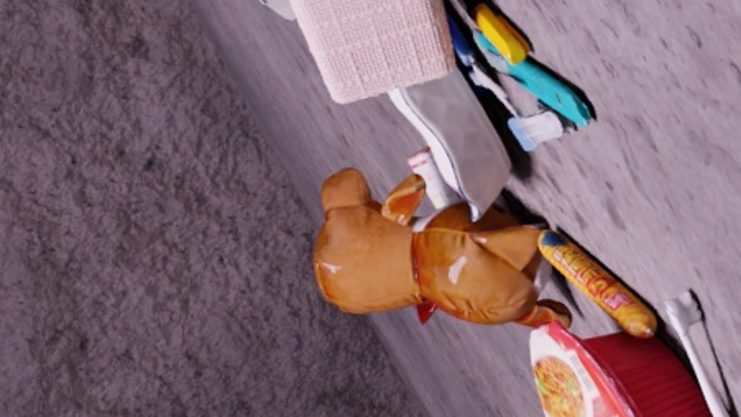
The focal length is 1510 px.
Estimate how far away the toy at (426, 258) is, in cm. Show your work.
Edge pixels: (315, 239), (542, 260)
True size ≈ 17.8 cm
Apparent size = sqrt((542 - 315)^2 + (260 - 239)^2) = 228 px
Distance from the camera = focal length * true size / apparent size = 1510 * 17.8 / 228 = 117.9 cm
